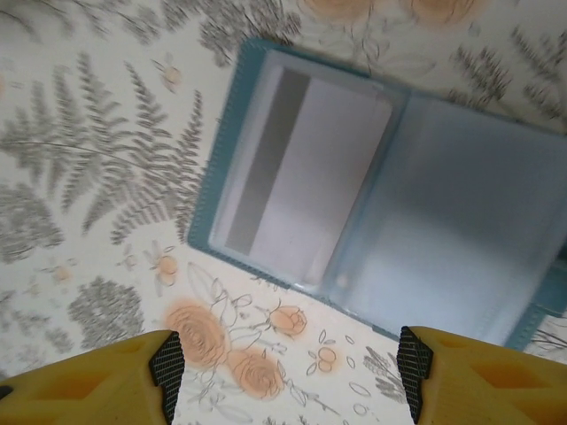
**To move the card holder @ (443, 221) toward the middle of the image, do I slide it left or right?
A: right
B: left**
B

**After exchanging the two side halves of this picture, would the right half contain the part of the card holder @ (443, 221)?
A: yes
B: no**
B

